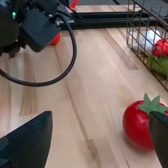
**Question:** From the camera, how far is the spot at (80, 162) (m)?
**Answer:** 0.247

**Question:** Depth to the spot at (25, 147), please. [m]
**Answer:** 0.067

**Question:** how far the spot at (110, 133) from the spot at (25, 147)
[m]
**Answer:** 0.232

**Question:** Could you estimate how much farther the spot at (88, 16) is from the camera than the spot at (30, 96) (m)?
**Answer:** 0.237

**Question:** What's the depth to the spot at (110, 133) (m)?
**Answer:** 0.285

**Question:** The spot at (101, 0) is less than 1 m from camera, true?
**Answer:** No.

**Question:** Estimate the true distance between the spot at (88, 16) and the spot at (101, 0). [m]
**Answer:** 2.741

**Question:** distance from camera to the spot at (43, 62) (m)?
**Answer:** 0.409

